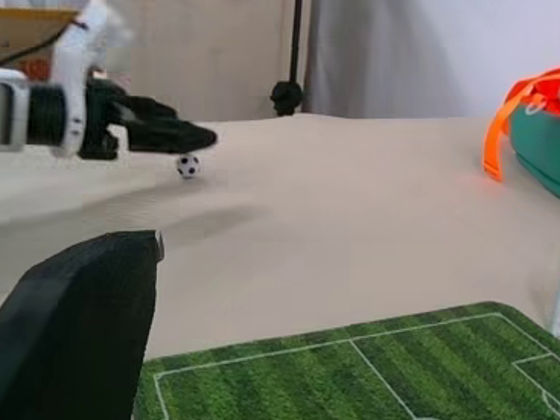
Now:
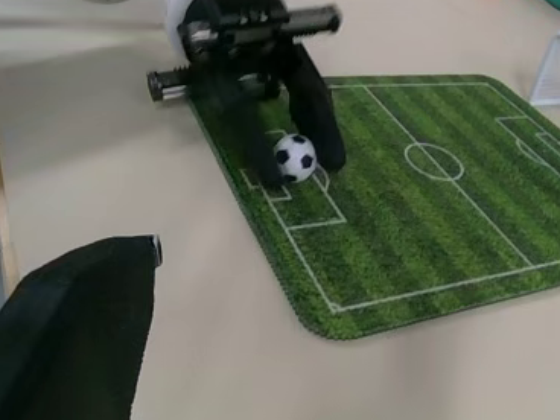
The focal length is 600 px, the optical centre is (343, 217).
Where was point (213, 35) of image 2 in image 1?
hidden
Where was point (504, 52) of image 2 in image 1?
[514, 267]
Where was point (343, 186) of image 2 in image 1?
out of view
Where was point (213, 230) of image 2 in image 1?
out of view
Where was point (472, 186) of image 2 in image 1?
out of view
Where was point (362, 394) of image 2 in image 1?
out of view
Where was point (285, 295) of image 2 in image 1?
out of view
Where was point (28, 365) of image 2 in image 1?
on the gripper
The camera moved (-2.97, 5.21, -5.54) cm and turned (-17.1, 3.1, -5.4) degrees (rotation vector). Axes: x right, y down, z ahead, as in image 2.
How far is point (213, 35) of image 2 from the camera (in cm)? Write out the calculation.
Same point in image 1: hidden, so can't triangulate
Depth by eye ≈ 28.6 cm
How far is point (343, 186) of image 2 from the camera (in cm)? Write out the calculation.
Same point in image 1: out of view, so can't triangulate
Depth by eye ≈ 29.2 cm
